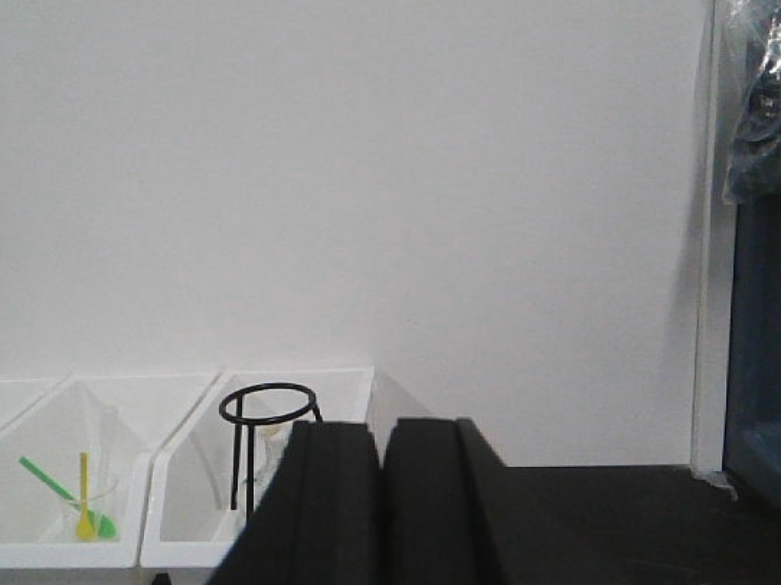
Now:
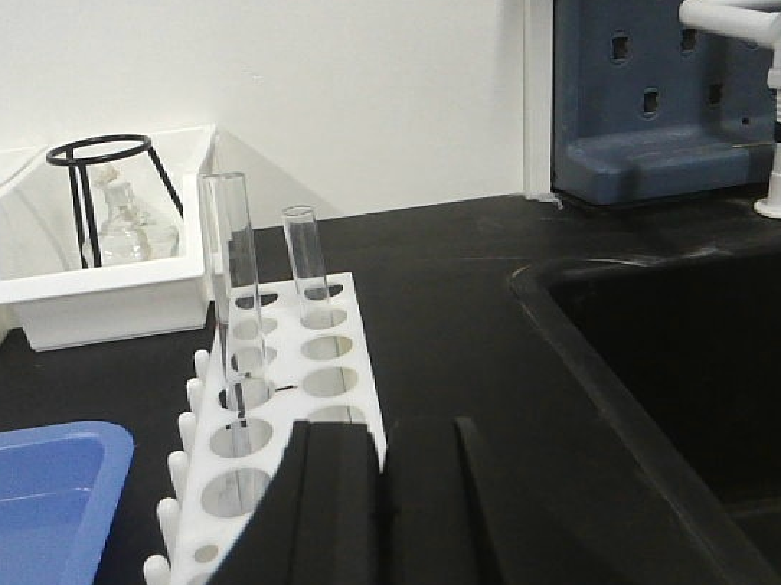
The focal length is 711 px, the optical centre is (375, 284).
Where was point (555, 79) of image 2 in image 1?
[732, 358]
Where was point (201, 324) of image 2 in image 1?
out of view
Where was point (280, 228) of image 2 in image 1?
hidden
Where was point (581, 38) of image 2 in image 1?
[763, 322]
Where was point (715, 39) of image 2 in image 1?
out of view
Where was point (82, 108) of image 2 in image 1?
[256, 343]
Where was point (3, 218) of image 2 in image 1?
[173, 472]
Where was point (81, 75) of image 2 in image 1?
[260, 314]
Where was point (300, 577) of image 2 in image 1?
on the gripper
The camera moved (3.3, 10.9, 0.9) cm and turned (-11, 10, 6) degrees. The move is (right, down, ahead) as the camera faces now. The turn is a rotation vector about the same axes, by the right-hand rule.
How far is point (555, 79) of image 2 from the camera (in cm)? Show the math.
Match in image 1: (732, 358)
Lens distortion: small
With the camera's turn undone = (732, 358) rotated by (11, -10, -6) degrees = (587, 191)
Disparity in y = 191 - 79 = 112 px
Pixels from centre = 191 - 284 = -93 px
Depth = (focal length * move down - pixels from centre * move ahead) / disparity = (711 * 10.9 - (-93) * 0.9) / 112 = (7749.9 - (-83.7)) / 112 = 7833.6 / 112 = 69.9 cm
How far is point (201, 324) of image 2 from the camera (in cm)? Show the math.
Match in image 1: out of view, so can't triangulate
Depth: about 55.2 cm
